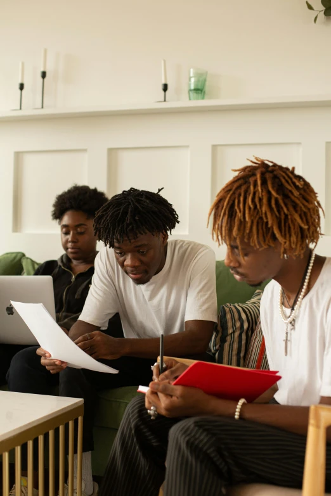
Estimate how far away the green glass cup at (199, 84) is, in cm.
261.7
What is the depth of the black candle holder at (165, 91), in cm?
268.0
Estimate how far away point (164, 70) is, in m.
2.68
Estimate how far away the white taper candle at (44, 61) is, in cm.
286.1
